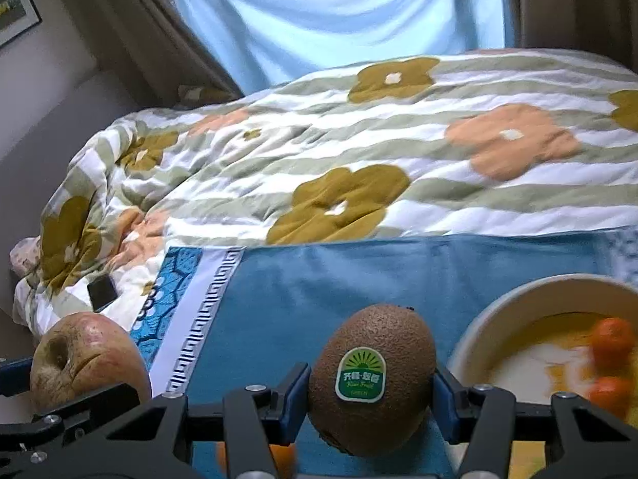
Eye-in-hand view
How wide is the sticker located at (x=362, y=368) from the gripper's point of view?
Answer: about 1.6 centimeters
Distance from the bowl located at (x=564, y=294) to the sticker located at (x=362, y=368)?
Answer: about 23.0 centimeters
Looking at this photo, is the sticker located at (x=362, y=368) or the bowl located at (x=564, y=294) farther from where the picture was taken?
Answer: the bowl
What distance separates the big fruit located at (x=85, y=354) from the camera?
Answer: about 13.2 centimeters
